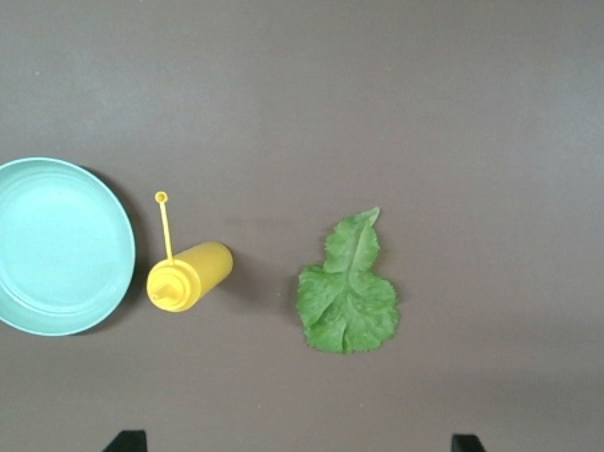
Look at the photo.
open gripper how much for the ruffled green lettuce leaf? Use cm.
From the image, the width of the ruffled green lettuce leaf is estimated at 9.7 centimetres.
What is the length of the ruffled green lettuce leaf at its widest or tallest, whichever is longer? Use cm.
The object referred to as the ruffled green lettuce leaf is roughly 14.1 centimetres long.
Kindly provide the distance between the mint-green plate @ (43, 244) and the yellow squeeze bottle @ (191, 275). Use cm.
The Euclidean distance from the mint-green plate to the yellow squeeze bottle measures 25.1 centimetres.
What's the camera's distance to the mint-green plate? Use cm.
By my estimate, the mint-green plate is 58.5 centimetres from the camera.
